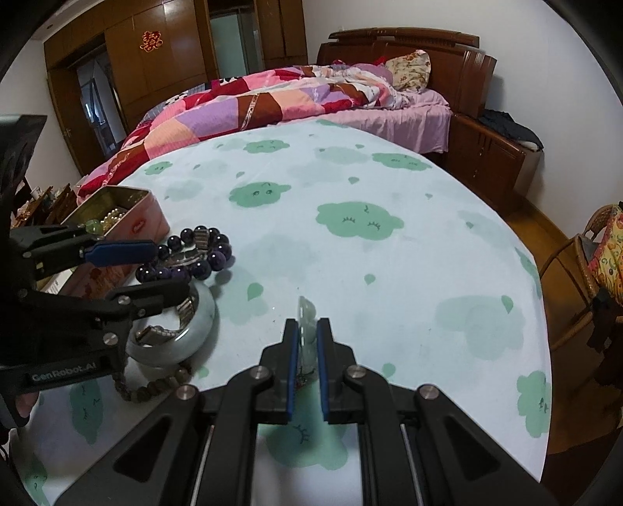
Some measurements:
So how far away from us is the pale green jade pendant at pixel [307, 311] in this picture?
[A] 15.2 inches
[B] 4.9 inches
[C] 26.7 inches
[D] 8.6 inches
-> B
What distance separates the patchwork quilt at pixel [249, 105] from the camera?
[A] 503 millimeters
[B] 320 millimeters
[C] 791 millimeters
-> C
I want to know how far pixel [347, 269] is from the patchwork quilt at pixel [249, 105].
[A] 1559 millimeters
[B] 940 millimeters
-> B
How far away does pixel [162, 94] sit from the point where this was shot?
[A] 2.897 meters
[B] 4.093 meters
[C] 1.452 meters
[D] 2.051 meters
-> D
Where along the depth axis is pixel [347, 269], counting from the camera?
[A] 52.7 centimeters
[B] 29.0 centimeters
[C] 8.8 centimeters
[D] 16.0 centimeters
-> D
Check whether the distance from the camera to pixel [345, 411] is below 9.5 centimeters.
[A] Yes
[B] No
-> A
